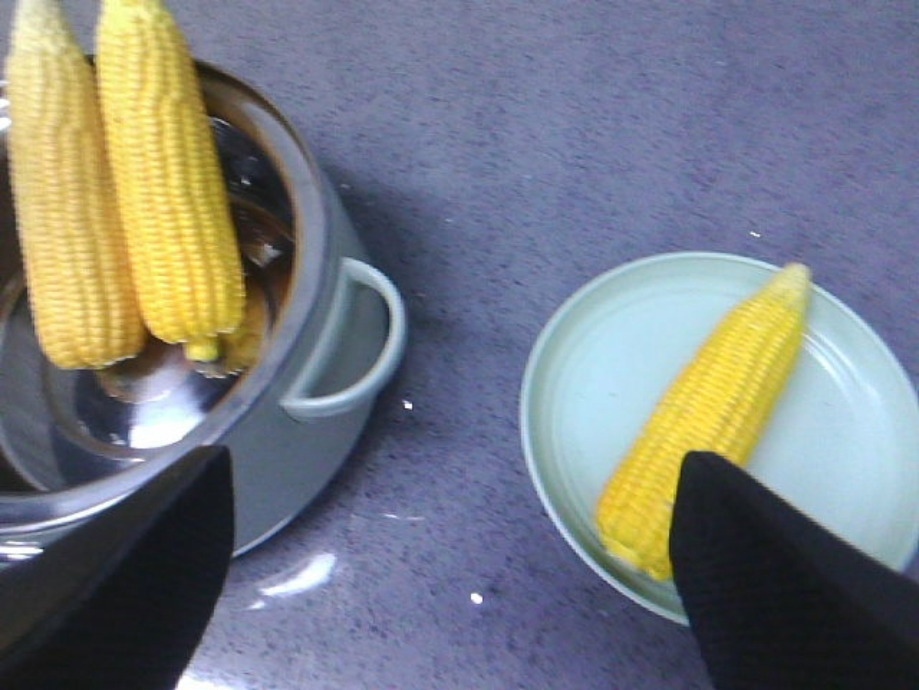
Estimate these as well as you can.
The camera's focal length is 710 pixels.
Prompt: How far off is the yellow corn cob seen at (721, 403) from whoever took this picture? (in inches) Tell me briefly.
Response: 13.6 inches from the camera.

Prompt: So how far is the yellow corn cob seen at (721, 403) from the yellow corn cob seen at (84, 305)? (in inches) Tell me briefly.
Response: Around 12.2 inches, point to point.

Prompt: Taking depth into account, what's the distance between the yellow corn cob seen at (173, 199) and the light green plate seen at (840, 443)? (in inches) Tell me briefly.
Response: Estimated: 14.0 inches.

